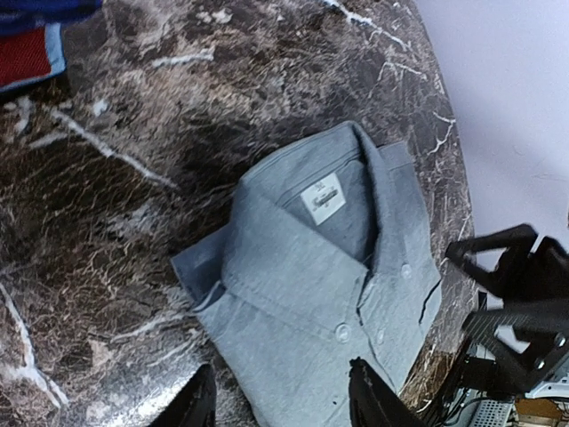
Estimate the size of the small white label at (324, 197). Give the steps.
Physical span ≈ 2.4 cm
Edges: (316, 182), (334, 213)
Span in the image = √((334 − 316)² + (213 − 182)²) = 36 px
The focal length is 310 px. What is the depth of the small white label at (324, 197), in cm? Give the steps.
Distance = focal length × physical span ÷ span in the image = 310 × 2.4 ÷ 36 = 20.7 cm
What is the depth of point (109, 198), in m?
0.136
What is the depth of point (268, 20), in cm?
20.5
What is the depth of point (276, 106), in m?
0.207
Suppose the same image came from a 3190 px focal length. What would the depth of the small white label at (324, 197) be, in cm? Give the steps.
Distance = focal length × physical span ÷ span in the image = 3190 × 2.4 ÷ 36 = 212.7 cm
